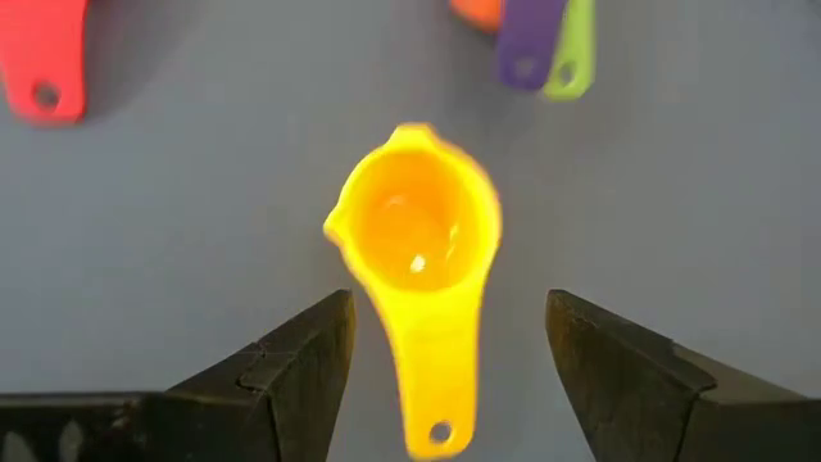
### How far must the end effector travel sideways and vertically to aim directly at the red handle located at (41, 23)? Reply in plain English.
To line the gripper up with the red handle located at (41, 23), it should move 178 millimeters to the left and 81 millimeters up.

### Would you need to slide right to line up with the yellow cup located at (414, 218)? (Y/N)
N

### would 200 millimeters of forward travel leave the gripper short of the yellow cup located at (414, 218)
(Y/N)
N

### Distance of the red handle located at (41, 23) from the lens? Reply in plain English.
Looking through the camera, the red handle located at (41, 23) is about 186 millimeters away.

